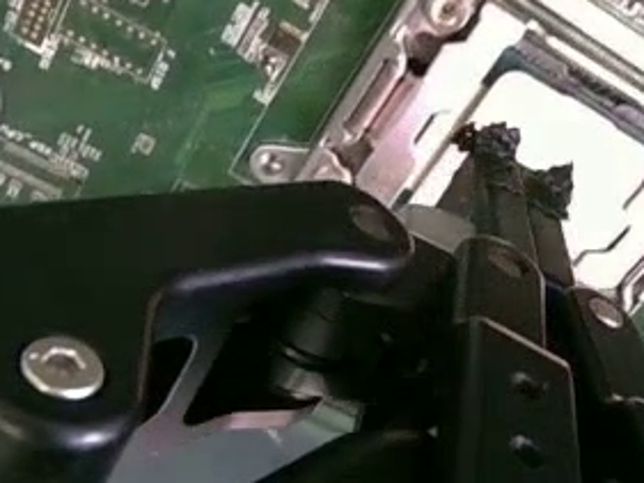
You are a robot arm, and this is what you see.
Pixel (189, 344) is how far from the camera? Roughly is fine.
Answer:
about 4 inches
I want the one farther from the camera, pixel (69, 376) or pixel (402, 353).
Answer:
pixel (402, 353)
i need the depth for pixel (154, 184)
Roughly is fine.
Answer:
about 8 inches
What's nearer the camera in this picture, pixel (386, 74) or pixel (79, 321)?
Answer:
pixel (79, 321)
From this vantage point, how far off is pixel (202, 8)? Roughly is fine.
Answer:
about 7 inches
